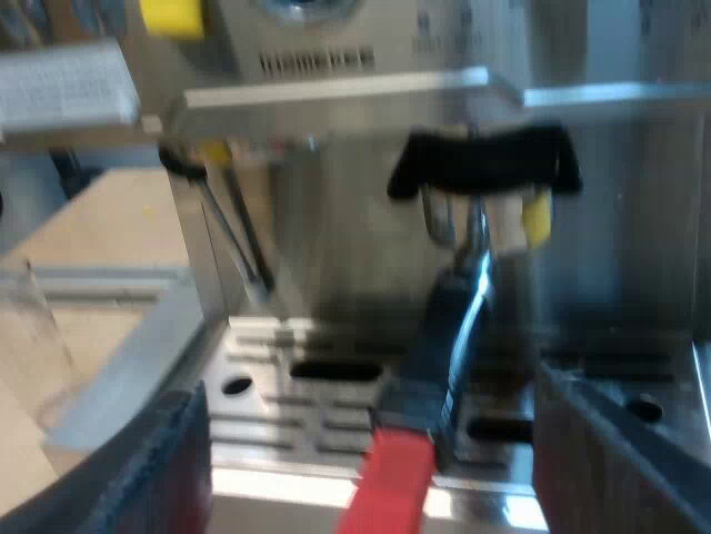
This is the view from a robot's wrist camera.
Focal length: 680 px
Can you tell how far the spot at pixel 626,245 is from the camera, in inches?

About 14.1 in.

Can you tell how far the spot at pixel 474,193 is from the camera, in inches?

About 10.8 in.

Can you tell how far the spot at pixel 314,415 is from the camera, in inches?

About 14.7 in.

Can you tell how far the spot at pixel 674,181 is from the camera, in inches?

About 13.2 in.

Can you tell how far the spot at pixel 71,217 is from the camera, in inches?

About 31.0 in.

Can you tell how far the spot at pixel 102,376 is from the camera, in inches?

About 17.5 in.

